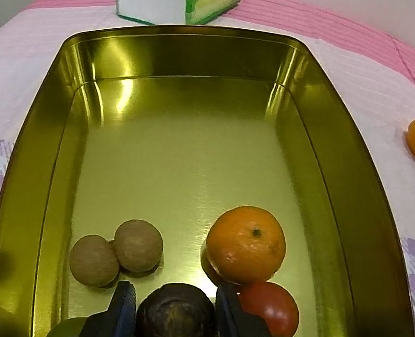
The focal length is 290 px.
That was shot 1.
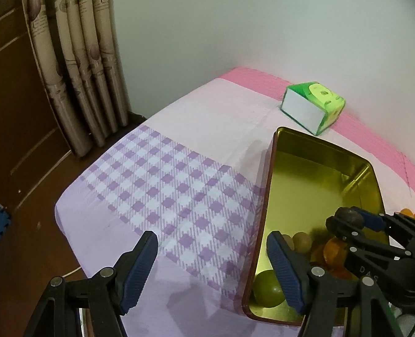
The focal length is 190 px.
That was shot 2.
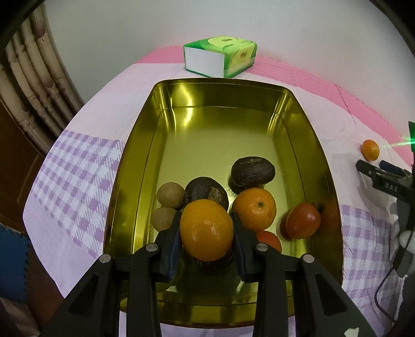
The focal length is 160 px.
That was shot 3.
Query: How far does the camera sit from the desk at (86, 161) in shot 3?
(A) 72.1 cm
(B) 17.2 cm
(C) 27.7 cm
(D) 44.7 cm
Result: (B)
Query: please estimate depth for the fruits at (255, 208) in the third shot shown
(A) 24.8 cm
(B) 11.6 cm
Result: (B)
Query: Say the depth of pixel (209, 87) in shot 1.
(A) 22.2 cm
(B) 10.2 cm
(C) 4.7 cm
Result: (A)
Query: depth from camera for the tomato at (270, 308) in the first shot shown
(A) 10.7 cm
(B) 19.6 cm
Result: (A)
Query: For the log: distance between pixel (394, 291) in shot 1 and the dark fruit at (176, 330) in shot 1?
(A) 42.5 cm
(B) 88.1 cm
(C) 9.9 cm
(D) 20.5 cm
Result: (C)
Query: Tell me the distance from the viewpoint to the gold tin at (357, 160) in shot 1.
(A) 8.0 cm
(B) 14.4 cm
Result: (B)
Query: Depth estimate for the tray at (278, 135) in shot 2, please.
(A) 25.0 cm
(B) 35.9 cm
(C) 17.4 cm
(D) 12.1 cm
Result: (A)
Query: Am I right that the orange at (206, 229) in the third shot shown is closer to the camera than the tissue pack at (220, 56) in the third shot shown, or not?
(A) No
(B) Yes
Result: (B)
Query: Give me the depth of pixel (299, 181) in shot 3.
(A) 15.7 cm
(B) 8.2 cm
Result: (A)
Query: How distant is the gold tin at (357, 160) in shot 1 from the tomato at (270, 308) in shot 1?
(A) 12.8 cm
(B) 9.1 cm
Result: (B)
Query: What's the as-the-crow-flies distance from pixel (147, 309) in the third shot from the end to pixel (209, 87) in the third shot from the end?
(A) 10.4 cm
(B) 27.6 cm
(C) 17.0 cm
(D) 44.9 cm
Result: (C)
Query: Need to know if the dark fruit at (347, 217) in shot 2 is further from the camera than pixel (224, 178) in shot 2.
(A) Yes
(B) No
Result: (B)
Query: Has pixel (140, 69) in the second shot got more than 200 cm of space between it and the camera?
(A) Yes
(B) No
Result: (B)
